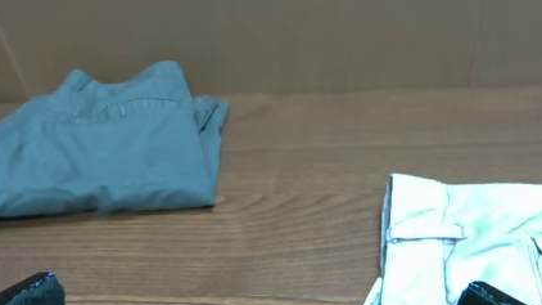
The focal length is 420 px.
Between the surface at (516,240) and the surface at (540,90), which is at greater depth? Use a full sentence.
Ranking the surface at (516,240) and the surface at (540,90) by depth, the farther comes out as the surface at (540,90).
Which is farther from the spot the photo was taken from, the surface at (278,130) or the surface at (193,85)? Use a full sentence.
Measured from the camera, the farther of the surface at (278,130) and the surface at (193,85) is the surface at (193,85).
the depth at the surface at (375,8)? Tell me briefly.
The depth of the surface at (375,8) is 537 millimeters.
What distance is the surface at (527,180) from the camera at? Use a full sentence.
From the lens, the surface at (527,180) is about 398 millimeters away.
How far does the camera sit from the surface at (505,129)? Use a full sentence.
Measured from the camera, the surface at (505,129) is 483 millimeters away.
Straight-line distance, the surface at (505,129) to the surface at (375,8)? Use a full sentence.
A straight line from the surface at (505,129) to the surface at (375,8) would be 215 millimeters long.
